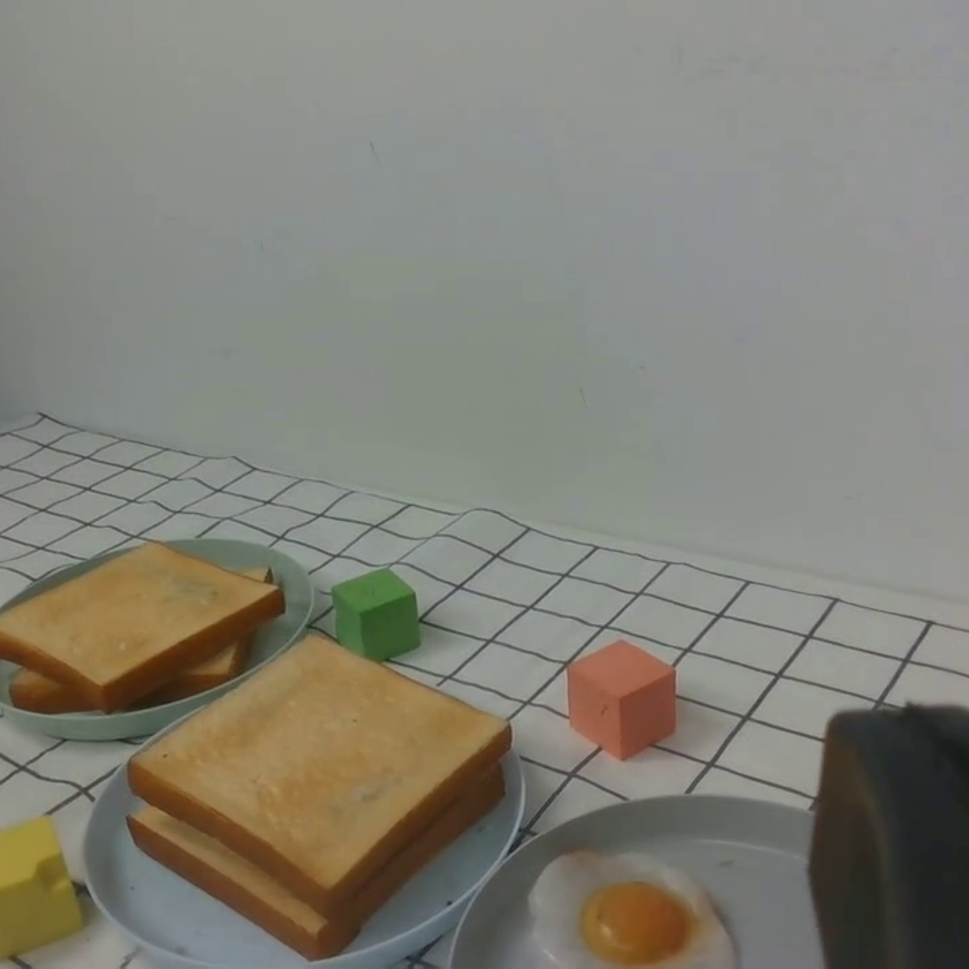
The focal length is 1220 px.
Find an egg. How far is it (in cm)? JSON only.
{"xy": [623, 913], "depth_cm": 45.5}
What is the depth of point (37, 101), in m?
0.900
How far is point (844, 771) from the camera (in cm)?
9.9
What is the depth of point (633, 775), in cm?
54.4
